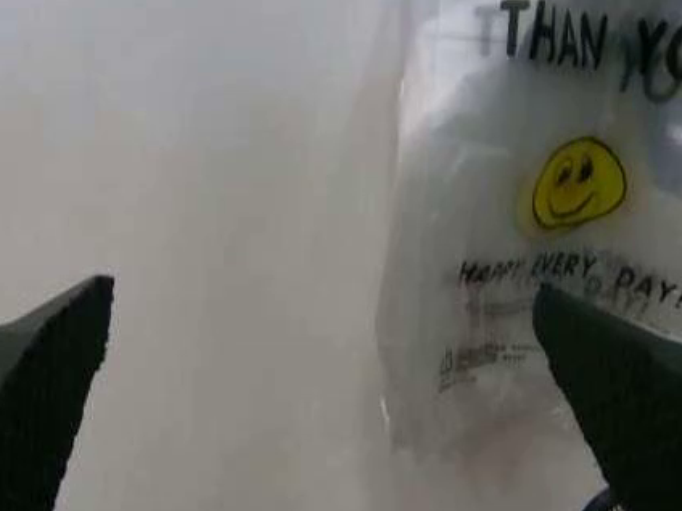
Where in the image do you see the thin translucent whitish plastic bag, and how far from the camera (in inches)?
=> (x=581, y=211), 18.3 in
